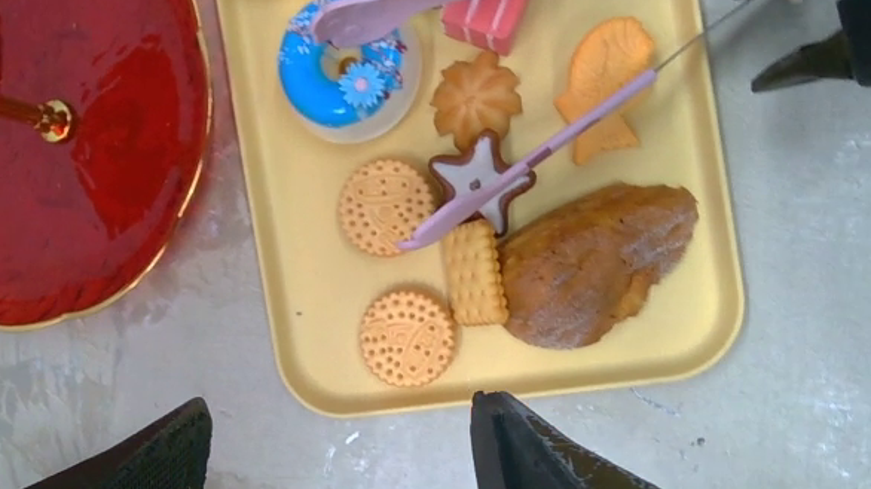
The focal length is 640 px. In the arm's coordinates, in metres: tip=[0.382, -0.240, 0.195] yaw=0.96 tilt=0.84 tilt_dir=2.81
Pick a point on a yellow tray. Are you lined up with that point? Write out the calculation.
Yellow tray: pixel (324, 280)
Going straight down, the gripper lands at: (470, 341)
Gap right in the image ~ -0.074 m
Gap up in the image ~ 0.030 m
Image right, in the arm's axes = (cos(yaw), sin(yaw)) = (cos(0.96), sin(0.96)) = (0.574, 0.819)
Image up, in the arm's axes = (-sin(yaw), cos(yaw)) = (-0.819, 0.574)
Move = gap right * image right + gap up * image up = -0.074 * (0.574, 0.819) + 0.030 * (-0.819, 0.574) = (-0.067, -0.043) m
Target = tip + move = (0.382, -0.240) + (-0.067, -0.043) = (0.315, -0.283) m
Distance to move = sqrt((-0.067)**2 + (-0.043)**2) = 0.080 m
Lined up (within 0.02 m)? 0.080 >= 0.02, so no
